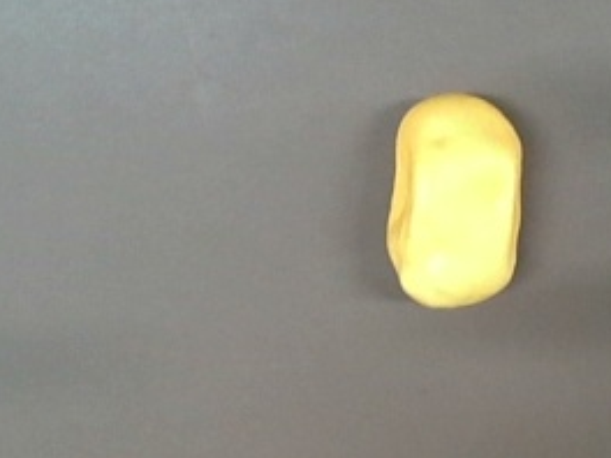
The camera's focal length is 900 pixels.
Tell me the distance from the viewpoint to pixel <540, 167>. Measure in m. 0.403 meters
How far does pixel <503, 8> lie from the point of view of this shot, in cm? 39.0 centimeters
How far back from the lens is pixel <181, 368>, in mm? 448 millimeters
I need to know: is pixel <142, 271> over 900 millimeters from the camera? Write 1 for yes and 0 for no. 0
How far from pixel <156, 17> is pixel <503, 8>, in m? 0.154 meters
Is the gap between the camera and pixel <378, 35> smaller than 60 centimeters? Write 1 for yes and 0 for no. 1
